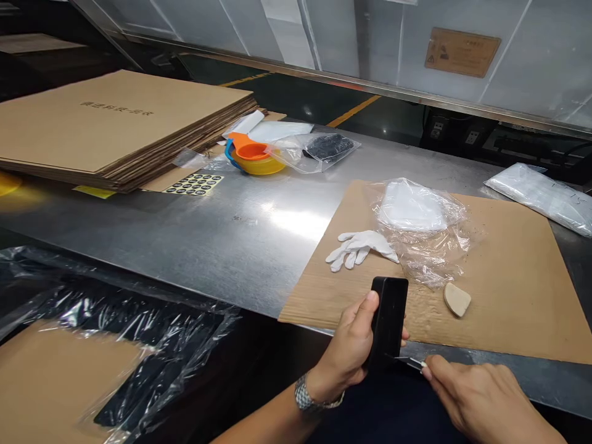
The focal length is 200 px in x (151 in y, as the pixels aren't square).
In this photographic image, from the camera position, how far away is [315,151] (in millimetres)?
546

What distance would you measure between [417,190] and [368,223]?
0.160 metres

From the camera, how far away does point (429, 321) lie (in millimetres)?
275

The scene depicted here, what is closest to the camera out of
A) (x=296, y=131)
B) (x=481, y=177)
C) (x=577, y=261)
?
(x=577, y=261)

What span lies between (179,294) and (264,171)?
39.1 cm

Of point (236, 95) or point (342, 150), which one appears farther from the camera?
point (236, 95)

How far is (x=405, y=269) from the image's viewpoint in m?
0.315

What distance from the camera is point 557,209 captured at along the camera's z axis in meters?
0.262

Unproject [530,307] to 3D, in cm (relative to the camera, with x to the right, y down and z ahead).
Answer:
(40.0, 21.8, 21.7)

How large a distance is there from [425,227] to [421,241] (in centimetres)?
4.7

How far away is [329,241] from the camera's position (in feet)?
1.419

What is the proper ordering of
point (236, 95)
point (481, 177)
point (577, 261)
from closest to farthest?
point (577, 261), point (481, 177), point (236, 95)

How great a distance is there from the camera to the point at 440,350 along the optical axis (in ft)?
0.821

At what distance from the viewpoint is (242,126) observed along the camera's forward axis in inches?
27.77

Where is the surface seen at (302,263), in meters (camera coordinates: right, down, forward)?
(0.011, 0.107, 0.425)

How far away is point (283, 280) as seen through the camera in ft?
1.373

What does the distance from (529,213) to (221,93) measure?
1055mm

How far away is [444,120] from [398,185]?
1.890ft

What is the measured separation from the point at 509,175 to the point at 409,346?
596 mm

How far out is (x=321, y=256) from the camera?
0.416 meters

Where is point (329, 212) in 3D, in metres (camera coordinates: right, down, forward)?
(0.072, -0.031, 0.485)

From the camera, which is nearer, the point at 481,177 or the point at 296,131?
the point at 481,177
